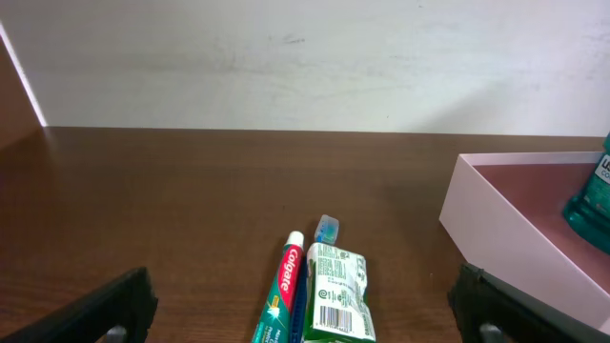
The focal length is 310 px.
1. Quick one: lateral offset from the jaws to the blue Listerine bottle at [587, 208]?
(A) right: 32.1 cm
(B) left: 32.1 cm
A
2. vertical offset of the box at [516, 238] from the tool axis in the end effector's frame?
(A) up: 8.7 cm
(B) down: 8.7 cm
B
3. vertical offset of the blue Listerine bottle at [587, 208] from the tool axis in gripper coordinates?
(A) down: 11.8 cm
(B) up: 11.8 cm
A
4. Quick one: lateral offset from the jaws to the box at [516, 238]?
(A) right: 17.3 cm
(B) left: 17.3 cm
A
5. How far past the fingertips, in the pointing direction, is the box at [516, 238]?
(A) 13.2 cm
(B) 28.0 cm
A
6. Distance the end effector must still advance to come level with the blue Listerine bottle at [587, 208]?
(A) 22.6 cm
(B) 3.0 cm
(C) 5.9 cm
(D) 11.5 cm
A
